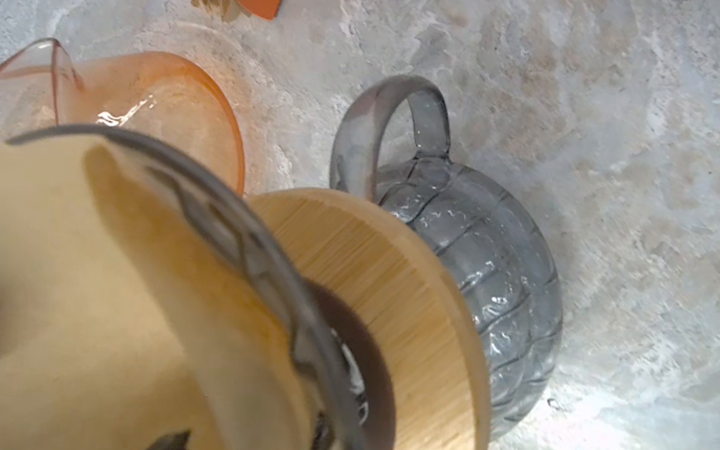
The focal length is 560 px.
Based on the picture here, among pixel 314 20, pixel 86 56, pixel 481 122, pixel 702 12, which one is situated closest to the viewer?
pixel 702 12

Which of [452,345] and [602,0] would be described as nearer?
[452,345]

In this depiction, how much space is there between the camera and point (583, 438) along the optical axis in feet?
0.75

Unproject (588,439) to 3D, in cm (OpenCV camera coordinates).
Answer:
(9.4, 8.2, 22.7)

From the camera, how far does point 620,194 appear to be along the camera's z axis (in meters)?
0.20

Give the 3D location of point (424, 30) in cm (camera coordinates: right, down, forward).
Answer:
(2.8, -8.0, 23.5)

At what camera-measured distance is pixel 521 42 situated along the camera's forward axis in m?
0.21

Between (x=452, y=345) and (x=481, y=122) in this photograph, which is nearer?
(x=452, y=345)

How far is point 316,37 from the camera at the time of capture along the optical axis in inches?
10.35

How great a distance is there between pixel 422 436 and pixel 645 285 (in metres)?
0.12

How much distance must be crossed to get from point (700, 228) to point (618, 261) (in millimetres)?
33

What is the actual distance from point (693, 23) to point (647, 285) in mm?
95

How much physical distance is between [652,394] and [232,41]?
244 mm

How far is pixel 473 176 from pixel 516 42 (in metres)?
0.06

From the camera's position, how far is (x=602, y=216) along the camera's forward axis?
0.21 meters

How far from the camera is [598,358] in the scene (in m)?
0.22

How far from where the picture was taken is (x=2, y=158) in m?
0.09

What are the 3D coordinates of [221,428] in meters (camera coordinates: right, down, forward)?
(-0.017, 0.025, 0.082)

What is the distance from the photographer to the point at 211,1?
24.3 centimetres

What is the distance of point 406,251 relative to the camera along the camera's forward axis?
134mm

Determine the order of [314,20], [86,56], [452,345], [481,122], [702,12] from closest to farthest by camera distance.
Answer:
[452,345] < [702,12] < [481,122] < [314,20] < [86,56]

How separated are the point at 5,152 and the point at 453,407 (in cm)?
9.7

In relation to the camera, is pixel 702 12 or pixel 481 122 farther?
pixel 481 122
